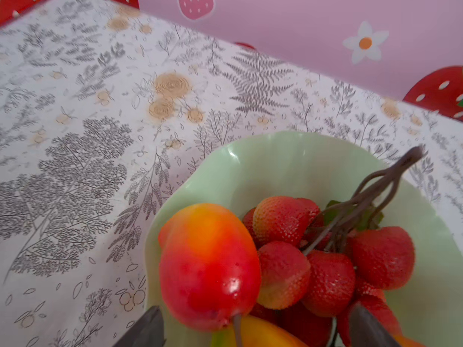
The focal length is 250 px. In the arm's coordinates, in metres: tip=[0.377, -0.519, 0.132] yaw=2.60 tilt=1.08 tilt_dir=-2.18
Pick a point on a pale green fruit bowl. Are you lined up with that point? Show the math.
Pale green fruit bowl: pixel (298, 162)
Where the gripper would land if lowered vertically: (239, 340)
Gap right in the picture ~ 0.042 m
Gap up in the picture ~ 0.116 m
Picture right, in the arm's axes = (cos(yaw), sin(yaw)) = (cos(2.60), sin(2.60)) = (-0.857, 0.516)
Picture up, in the arm's axes = (-sin(yaw), cos(yaw)) = (-0.516, -0.857)
Move = gap right * picture right + gap up * picture up = 0.042 * (-0.857, 0.516) + 0.116 * (-0.516, -0.857) = (-0.096, -0.078) m
New position = tip + move = (0.377, -0.519) + (-0.096, -0.078) = (0.281, -0.597) m
Length of the move = sqrt((-0.096)**2 + (-0.078)**2) = 0.124 m
Lined up (within 0.02 m)? 0.124 >= 0.02, so no
